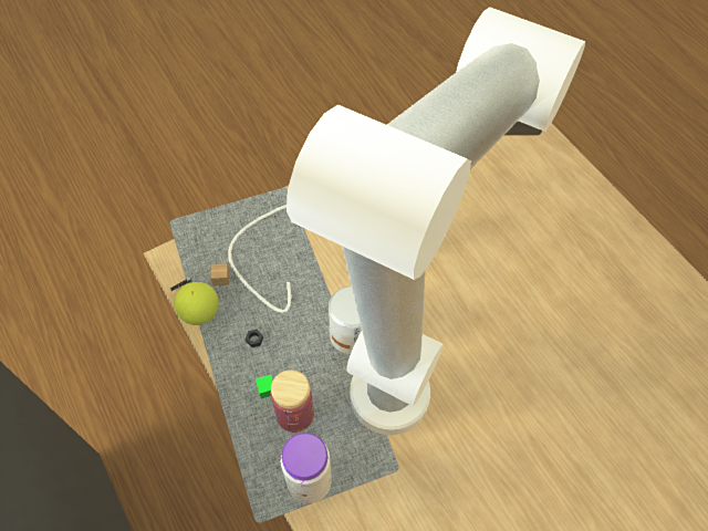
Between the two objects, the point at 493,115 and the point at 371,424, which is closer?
the point at 493,115

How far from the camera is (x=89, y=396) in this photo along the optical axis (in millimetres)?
1919

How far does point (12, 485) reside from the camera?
101.4 cm

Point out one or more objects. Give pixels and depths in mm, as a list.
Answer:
- jar [292,401]: 1012 mm
- block [220,274]: 1224 mm

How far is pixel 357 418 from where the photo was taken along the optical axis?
3.677 feet

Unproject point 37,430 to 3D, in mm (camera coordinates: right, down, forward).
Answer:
(-588, 307, 1316)

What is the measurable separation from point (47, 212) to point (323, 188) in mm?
1969

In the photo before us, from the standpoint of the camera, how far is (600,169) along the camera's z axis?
91.83 inches

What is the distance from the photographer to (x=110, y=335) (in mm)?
2011

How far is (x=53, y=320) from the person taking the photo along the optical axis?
80.08 inches

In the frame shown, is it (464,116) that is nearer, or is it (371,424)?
(464,116)

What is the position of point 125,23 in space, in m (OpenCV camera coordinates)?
(-0.858, -0.908, 2.664)

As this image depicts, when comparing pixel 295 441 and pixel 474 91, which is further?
pixel 295 441

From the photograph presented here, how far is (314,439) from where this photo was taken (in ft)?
3.15

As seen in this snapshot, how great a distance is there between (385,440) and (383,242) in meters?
0.68

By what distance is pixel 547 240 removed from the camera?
4.268ft

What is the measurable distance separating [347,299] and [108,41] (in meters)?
1.96

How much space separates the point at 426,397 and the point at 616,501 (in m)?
0.32
